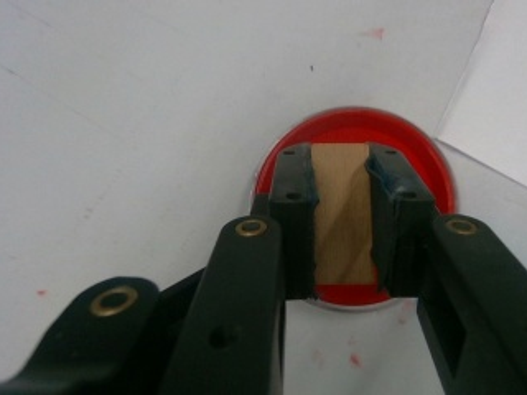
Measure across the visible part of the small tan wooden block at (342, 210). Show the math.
True span: about 3.9 cm
Edges: (341, 143), (345, 283)
Span in pixels = sqrt((345 - 341)^2 + (283 - 143)^2) = 140 px
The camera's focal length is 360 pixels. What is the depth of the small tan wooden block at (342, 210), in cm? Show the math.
Distance = focal length * true span / span in pixels = 360 * 3.9 / 140 = 10.0 cm
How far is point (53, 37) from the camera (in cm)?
18.1
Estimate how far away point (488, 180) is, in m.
0.15
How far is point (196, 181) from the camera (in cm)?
15.8
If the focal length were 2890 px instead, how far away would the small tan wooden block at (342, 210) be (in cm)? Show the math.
Distance = focal length * true span / span in pixels = 2890 * 3.9 / 140 = 80.5 cm
